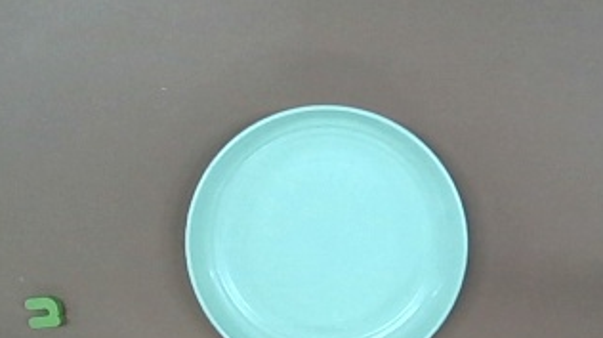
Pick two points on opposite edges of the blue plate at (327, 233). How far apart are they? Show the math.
Physical span: about 19.9 cm
Edge pixels: (186, 243), (466, 243)
Span in the image = 466 - 186 = 280 px
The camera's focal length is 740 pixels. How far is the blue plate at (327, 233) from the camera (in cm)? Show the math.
Depth = focal length * physical span / span in the image = 740 * 19.9 / 280 = 52.6 cm
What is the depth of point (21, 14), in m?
0.507
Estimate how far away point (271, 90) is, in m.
0.521
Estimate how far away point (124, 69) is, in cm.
51.7
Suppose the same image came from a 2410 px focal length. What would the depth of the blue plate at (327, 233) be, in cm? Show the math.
Depth = focal length * physical span / span in the image = 2410 * 19.9 / 280 = 171.3 cm
